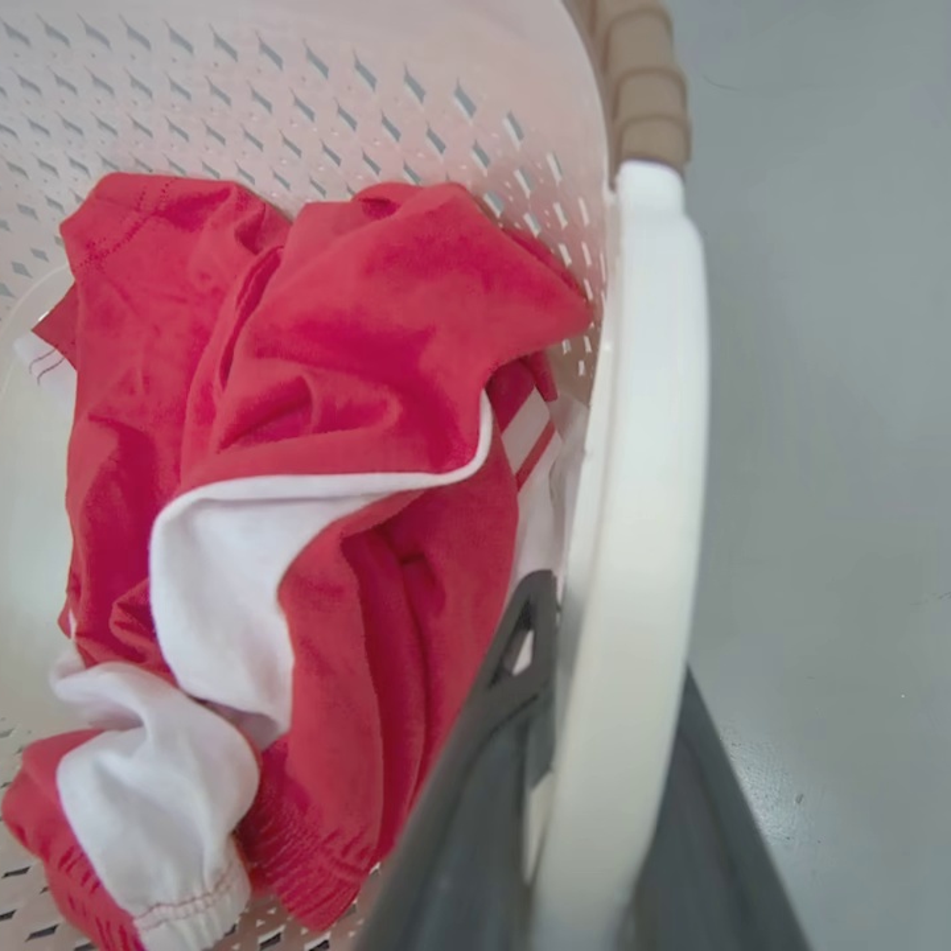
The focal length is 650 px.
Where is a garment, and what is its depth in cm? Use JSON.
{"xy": [299, 367], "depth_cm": 11.4}
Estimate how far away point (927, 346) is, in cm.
19.9
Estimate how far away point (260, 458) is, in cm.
10.6
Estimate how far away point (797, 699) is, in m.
0.198
